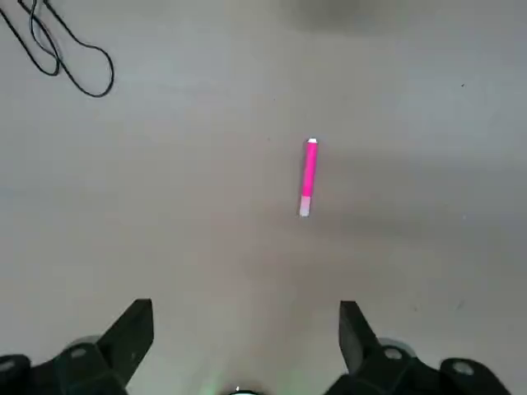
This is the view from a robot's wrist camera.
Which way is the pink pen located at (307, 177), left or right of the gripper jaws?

Hmm, right.

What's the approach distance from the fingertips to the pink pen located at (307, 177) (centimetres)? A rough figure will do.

The pink pen located at (307, 177) is 39 centimetres ahead.

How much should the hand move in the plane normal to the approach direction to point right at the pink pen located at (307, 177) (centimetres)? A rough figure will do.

To center the pink pen located at (307, 177) on the tool axis, the gripper moves 7 centimetres to the right and 4 centimetres up.

